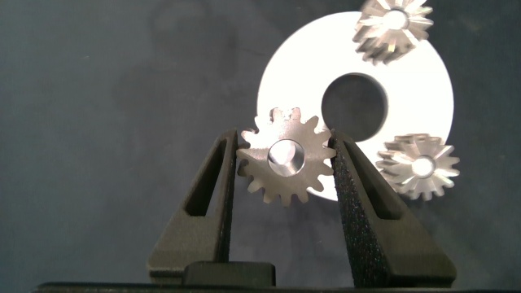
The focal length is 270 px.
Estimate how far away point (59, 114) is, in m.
0.21
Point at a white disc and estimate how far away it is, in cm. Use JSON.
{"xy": [315, 57], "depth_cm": 19.1}
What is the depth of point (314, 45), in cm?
19.1
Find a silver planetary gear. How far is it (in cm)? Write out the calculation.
Position in the image: (278, 173)
Edge pixels: (238, 157), (331, 157)
Apparent size = 331 − 238 = 93 px
Real size ≈ 3.8 cm
Distance from the camera = focal length × real size / apparent size = 270 × 3.8 / 93 = 11.0 cm
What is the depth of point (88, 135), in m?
0.21
